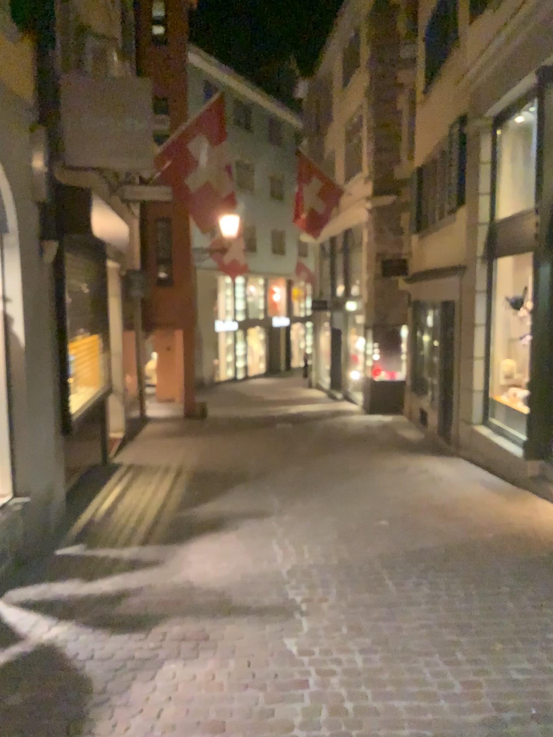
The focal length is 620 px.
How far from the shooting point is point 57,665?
3.09 meters

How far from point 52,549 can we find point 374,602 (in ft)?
8.09

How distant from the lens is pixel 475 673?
3.03 meters

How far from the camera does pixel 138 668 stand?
121 inches

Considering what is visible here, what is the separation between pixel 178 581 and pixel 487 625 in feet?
6.43

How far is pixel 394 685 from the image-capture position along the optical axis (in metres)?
2.92

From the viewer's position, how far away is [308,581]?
165 inches

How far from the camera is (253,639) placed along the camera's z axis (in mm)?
3369

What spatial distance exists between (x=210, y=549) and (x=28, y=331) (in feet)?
7.22

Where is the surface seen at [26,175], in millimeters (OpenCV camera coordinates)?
(-1945, -1442, 4852)

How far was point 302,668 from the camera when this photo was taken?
3066 mm

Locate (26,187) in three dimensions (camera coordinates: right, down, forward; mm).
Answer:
(-1939, -1347, 4836)

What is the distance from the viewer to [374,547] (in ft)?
16.0

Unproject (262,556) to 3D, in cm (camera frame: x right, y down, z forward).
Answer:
(-10, 147, 470)

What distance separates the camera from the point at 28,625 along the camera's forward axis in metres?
3.51
